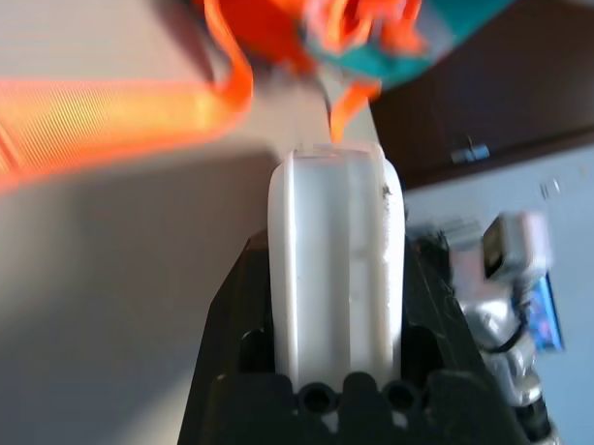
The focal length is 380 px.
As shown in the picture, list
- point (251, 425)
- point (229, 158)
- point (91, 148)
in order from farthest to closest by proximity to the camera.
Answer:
1. point (229, 158)
2. point (91, 148)
3. point (251, 425)

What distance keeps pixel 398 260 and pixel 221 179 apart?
5.43 inches

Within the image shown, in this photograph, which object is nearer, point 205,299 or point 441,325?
point 441,325

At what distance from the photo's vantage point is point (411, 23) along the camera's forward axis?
9.13 inches

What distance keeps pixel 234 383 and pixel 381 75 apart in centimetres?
23.7

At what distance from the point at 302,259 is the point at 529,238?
0.246 meters

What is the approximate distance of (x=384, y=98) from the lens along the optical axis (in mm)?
2092

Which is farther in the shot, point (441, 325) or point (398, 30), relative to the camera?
point (398, 30)

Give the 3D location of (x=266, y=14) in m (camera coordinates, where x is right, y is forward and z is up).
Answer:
(-0.015, 0.197, 0.108)

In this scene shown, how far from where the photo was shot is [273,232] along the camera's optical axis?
3.00 inches

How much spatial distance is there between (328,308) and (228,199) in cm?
13.3

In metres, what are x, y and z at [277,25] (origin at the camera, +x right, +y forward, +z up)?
(-0.010, 0.205, 0.106)

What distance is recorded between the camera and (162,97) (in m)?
0.158

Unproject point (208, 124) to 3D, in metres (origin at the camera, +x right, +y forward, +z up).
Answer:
(-0.043, 0.188, 0.048)

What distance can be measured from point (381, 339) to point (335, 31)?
189 millimetres

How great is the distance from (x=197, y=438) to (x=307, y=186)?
4.6cm

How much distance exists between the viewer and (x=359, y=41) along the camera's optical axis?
228 millimetres

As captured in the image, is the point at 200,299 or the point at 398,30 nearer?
the point at 200,299

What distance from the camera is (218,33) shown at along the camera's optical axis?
193 mm

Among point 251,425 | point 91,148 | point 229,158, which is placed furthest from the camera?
point 229,158

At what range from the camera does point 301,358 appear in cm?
7.4

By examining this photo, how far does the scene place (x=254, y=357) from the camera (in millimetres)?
76

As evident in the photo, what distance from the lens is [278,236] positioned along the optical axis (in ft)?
0.246
